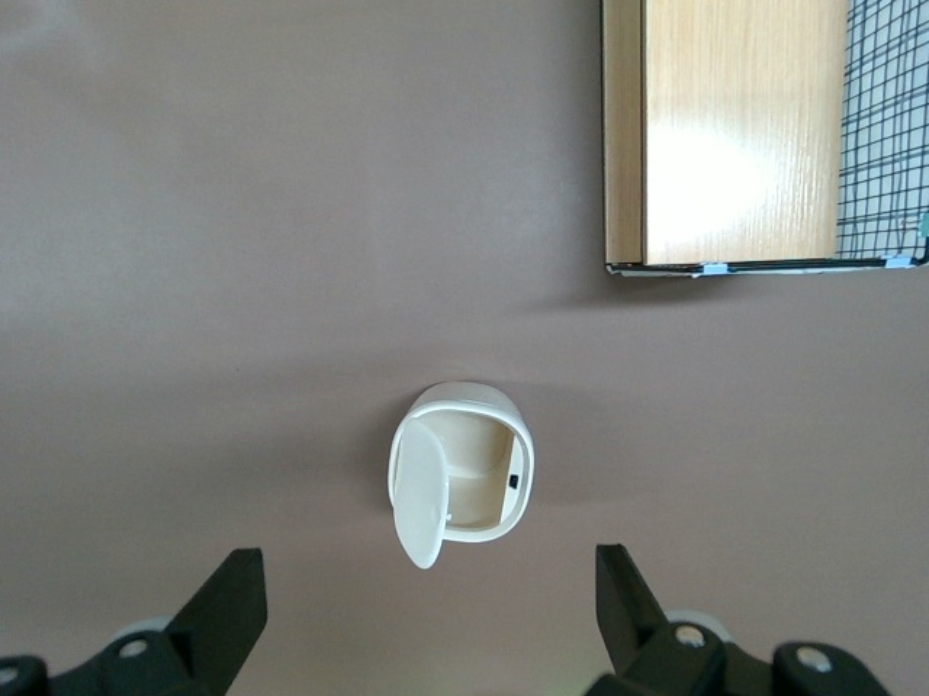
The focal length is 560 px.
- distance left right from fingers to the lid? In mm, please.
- left: 37 millimeters
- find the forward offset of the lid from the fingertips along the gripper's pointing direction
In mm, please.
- 347 millimeters
